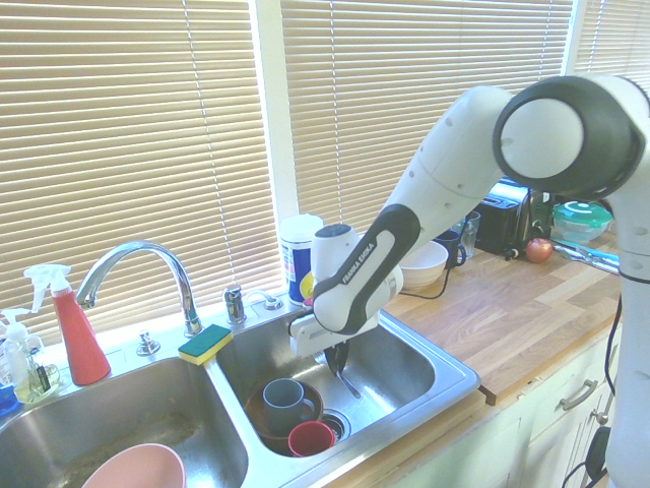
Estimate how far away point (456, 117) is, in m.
0.460
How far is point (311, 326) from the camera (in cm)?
76.8
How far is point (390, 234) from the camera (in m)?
0.530
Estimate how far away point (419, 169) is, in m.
0.513
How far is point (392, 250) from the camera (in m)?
0.532
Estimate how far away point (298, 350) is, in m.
0.774
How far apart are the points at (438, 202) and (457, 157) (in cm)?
6.6
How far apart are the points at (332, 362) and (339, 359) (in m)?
0.018
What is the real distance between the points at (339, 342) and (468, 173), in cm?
47.8
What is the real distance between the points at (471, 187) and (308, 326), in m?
0.419
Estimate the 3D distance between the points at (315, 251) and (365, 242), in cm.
18.2
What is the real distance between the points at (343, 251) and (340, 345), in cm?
24.2
